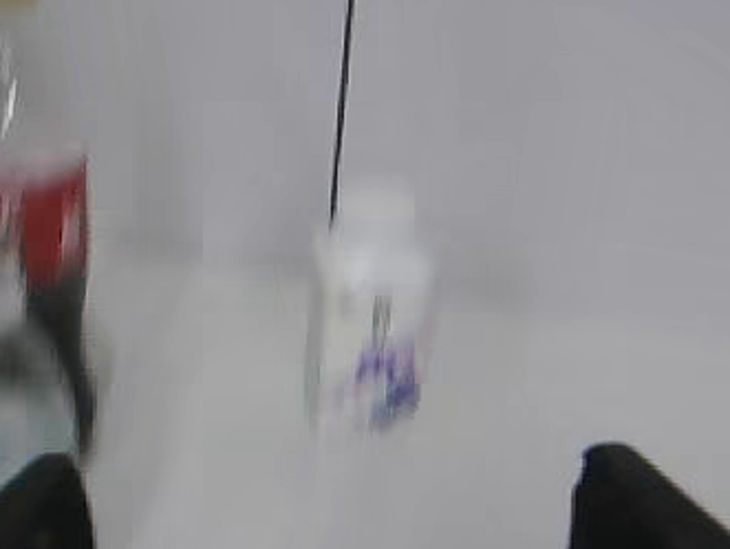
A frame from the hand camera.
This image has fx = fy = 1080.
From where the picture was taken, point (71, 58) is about 66.5 cm away.
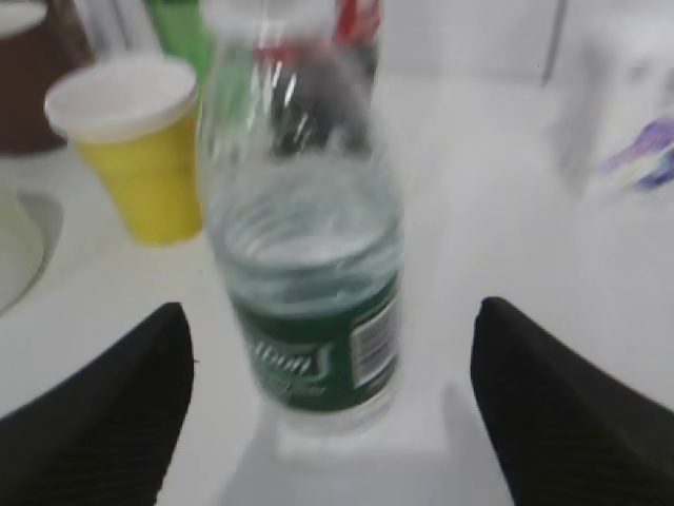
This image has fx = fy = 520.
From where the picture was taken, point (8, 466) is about 6.3 cm away.
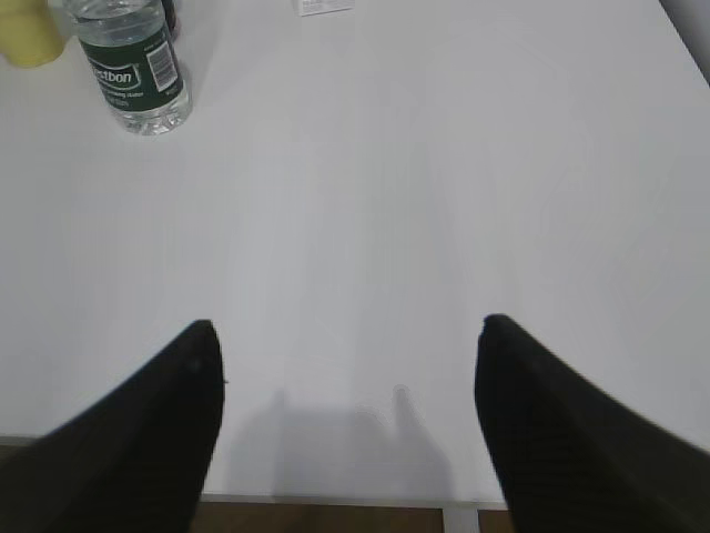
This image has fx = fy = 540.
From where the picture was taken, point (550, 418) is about 8.3 cm away.
